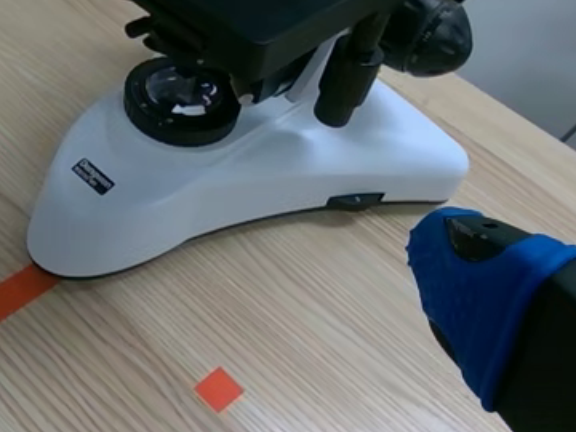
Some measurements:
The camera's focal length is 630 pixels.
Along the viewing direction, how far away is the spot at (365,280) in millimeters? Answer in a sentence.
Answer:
That's 406 mm.
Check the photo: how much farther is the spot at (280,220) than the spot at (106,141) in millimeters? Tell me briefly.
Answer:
About 87 mm further away.
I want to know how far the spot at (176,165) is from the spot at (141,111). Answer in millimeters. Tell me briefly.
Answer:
About 34 mm, straight-line.
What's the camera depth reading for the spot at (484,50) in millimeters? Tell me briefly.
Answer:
Roughly 1474 mm from the viewpoint.
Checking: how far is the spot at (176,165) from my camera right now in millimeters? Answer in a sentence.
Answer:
The camera is 327 mm from the spot at (176,165).
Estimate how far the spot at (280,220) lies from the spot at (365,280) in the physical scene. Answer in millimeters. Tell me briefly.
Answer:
Close to 68 mm.
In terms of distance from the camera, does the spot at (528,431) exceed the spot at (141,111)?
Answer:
Nope
